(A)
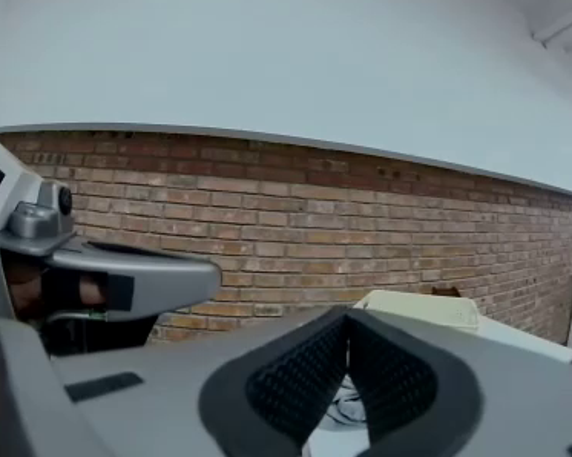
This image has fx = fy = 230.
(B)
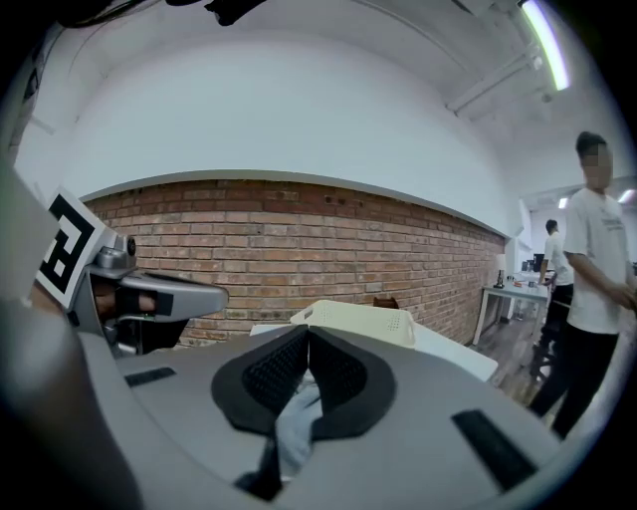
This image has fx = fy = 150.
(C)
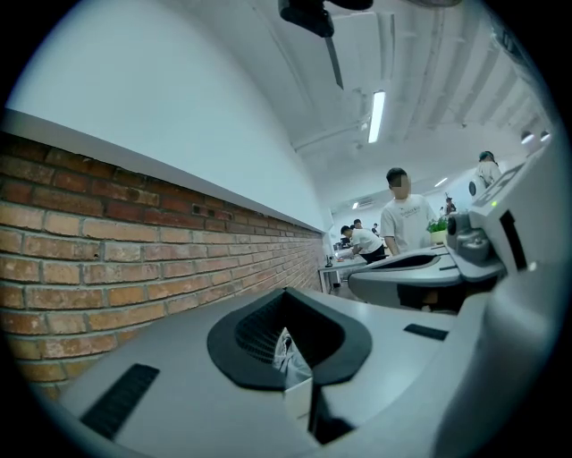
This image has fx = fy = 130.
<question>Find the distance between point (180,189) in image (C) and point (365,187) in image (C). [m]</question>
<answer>3.602</answer>
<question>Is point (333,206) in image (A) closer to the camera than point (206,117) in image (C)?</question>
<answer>No.</answer>
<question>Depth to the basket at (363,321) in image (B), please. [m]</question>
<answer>0.542</answer>
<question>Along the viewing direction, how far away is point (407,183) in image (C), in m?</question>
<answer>0.847</answer>
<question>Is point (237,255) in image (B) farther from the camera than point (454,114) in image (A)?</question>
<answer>No.</answer>
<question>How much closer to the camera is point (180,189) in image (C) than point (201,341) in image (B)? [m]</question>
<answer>0.177</answer>
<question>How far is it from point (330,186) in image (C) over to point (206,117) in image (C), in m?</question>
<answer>3.242</answer>
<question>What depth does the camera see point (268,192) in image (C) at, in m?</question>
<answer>0.824</answer>
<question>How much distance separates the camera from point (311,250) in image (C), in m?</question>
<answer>2.029</answer>
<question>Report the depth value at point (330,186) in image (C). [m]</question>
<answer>3.251</answer>
